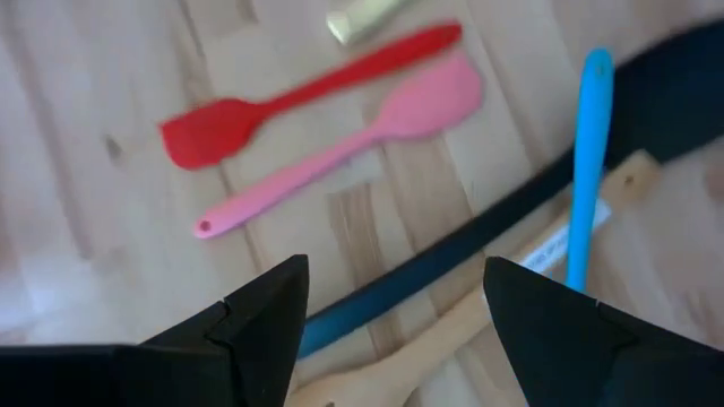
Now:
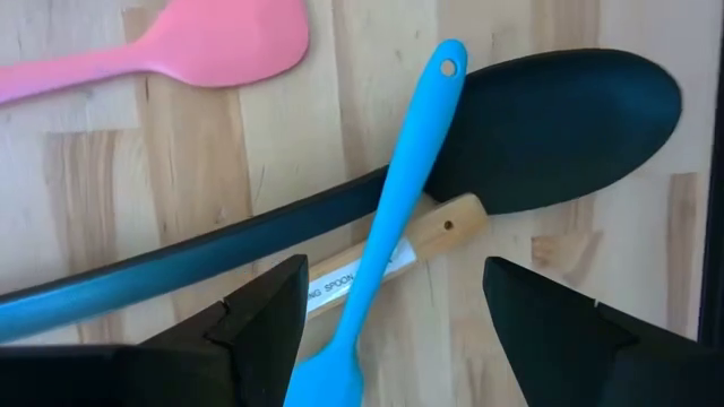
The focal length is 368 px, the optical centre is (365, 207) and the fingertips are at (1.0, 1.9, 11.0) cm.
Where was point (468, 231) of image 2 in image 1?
[646, 180]
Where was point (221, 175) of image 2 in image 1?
[443, 194]
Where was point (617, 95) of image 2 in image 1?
out of view
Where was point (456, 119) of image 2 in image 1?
[611, 102]
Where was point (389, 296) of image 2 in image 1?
[595, 252]
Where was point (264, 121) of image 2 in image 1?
[464, 149]
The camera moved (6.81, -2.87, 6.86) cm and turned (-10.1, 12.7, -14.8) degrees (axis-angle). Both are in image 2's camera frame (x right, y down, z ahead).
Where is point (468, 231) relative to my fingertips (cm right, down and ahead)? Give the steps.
Match in image 1: (646, 180)
Lens distortion: small
With the camera's turn undone = (646, 180) rotated by (10.1, -12.7, 14.8) degrees = (542, 177)
Shift in x = 542 − 468 = 74 px
Pixels from centre = 542 − 365 = 177 px
Depth = (focal length × move right − pixels from centre × move ahead) ÷ shift = (368 × 6.81 − 177 × 6.86) ÷ 74 = (2506.08 − 1214.22) ÷ 74 = 1291.86 ÷ 74 = 17.5 cm
Right of the camera = (x − centre x) × depth ÷ focal length = (468 − 365) × 17.5 ÷ 368 = 4.9 cm
Down from the camera = (y − centre y) × depth ÷ focal length = (231 − 207) × 17.5 ÷ 368 = 1.1 cm
Offset = (right, down, depth) − fingertips = (4.9, 1.1, 17.5) − (1.0, 1.9, 11.0) = (3.9, -0.8, 6.5) cm
Would closing now pinch that exact spot? no
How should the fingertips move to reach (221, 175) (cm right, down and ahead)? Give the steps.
Match in image 1: (443, 194)
Lens distortion: small
With the camera's turn undone = (443, 194) rotated by (10.1, -12.7, 14.8) degrees = (371, 139)
Shift in x = 371 − 221 = 150 px
Pixels from centre = 371 − 365 = 6 px
Depth = (focal length × move right − pixels from centre × move ahead) ÷ shift = (368 × 6.81 − 6 × 6.86) ÷ 150 = (2506.08 − 41.16) ÷ 150 = 2464.92 ÷ 150 = 16.4 cm
Right of the camera = (x − centre x) × depth ÷ focal length = (221 − 365) × 16.4 ÷ 368 = -6.4 cm
Down from the camera = (y − centre y) × depth ÷ focal length = (175 − 207) × 16.4 ÷ 368 = -1.4 cm
Offset = (right, down, depth) − fingertips = (-6.4, -1.4, 16.4) − (1.0, 1.9, 11.0) = (-7.4, -3.3, 5.4) cm
Would closing now pinch that exact spot? no
